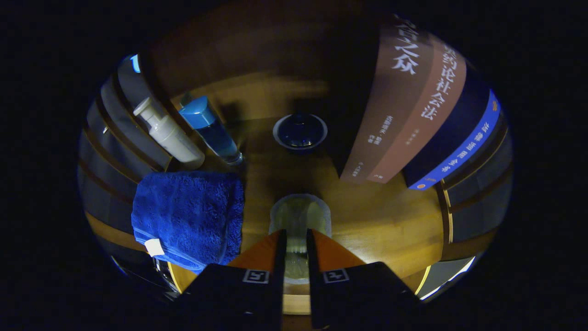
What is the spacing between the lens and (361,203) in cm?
18.6

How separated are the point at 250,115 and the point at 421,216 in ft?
1.198

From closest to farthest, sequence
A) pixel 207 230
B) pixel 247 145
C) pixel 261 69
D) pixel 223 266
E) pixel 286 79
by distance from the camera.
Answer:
1. pixel 223 266
2. pixel 207 230
3. pixel 261 69
4. pixel 286 79
5. pixel 247 145

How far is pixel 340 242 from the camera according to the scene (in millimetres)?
164

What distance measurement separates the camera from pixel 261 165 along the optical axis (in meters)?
0.229

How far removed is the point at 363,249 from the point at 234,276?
16.2cm

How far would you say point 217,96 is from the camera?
21.4 centimetres

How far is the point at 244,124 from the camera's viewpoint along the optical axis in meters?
0.279

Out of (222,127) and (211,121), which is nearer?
(211,121)

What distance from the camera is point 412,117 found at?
79mm

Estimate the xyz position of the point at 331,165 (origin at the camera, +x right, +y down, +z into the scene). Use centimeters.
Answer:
(5.1, -1.1, 21.9)

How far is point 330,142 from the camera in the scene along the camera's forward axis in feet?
0.781

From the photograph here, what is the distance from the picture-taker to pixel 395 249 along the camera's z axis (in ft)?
0.474

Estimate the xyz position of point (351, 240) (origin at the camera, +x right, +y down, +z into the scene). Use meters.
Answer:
(0.068, 0.100, 0.163)

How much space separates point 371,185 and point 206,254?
0.756ft

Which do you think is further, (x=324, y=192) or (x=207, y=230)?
(x=324, y=192)

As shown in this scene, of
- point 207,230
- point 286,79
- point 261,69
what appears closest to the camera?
point 207,230

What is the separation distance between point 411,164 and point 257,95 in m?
0.279

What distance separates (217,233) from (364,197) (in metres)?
0.190

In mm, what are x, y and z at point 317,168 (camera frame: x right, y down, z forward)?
(29, -4, 218)

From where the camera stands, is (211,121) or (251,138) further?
(251,138)

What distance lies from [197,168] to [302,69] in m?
0.263

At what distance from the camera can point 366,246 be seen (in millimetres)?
156
